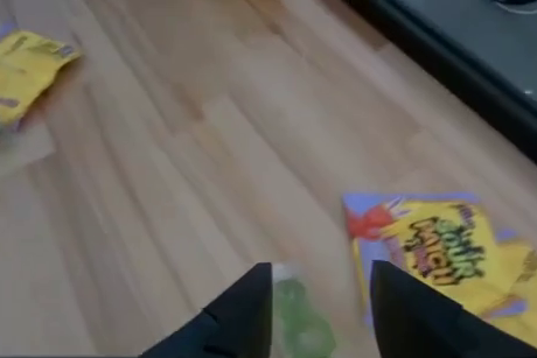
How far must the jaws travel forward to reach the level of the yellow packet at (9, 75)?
The yellow packet at (9, 75) is 19.0cm ahead.
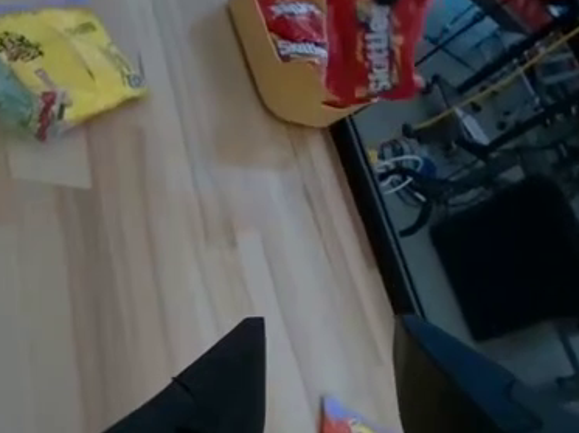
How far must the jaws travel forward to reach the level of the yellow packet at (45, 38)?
The yellow packet at (45, 38) is 21.2cm ahead.
